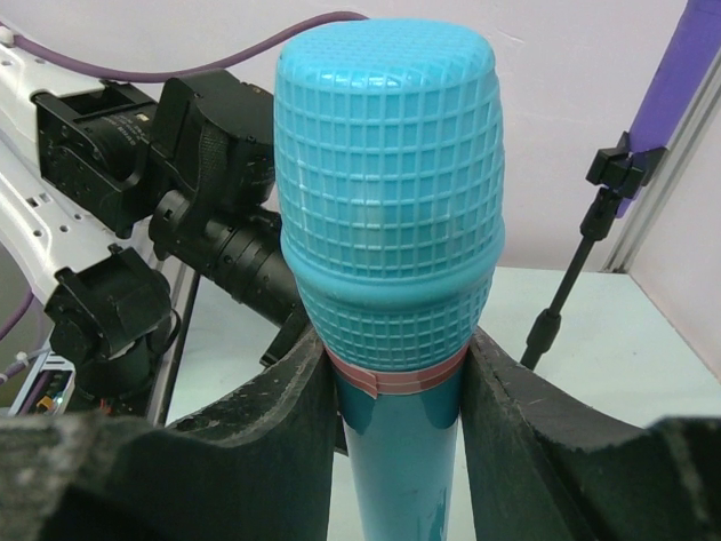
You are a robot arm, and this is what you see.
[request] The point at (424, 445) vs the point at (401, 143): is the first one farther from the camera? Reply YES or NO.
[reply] YES
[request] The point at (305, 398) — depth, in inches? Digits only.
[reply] 3.7
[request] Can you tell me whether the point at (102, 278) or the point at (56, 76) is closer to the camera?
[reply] point at (56, 76)
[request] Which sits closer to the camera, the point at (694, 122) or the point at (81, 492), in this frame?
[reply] point at (81, 492)
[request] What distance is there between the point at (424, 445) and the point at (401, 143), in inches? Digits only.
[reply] 3.1
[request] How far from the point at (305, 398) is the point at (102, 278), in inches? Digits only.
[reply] 15.1
